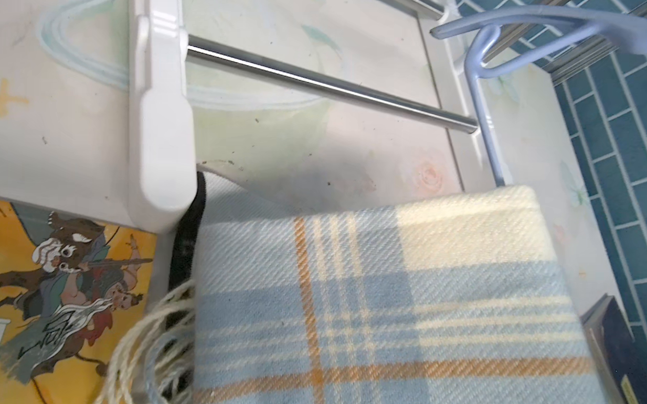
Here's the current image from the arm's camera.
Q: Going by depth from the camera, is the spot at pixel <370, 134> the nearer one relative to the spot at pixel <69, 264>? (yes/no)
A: No.
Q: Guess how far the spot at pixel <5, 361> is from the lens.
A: About 153 millimetres.
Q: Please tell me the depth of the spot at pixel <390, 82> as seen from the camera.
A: About 430 millimetres.
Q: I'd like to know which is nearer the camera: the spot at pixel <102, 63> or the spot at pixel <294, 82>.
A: The spot at pixel <102, 63>.
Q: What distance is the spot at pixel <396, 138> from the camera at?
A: About 402 millimetres.
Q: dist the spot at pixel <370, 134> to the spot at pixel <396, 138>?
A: About 40 millimetres.
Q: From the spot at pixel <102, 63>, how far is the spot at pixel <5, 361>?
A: About 179 millimetres.
